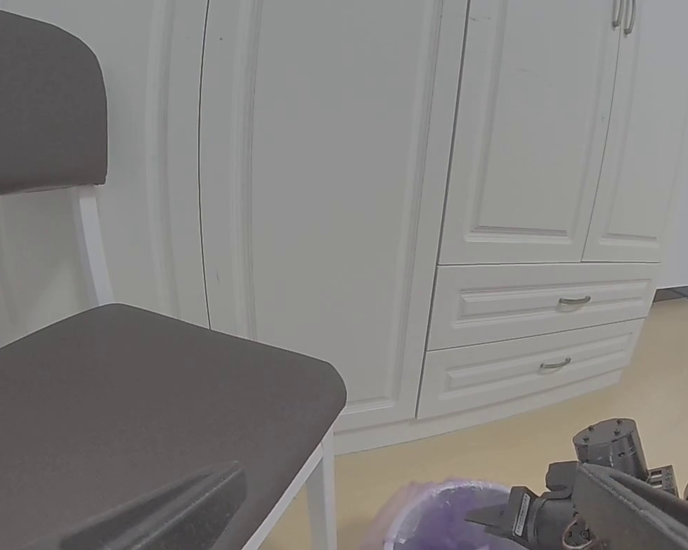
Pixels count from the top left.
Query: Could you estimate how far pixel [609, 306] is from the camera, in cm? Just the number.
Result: 81.9
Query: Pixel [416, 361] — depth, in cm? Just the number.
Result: 71.4
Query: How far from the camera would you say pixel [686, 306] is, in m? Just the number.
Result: 1.670
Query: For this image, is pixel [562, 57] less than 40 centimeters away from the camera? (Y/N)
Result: N.
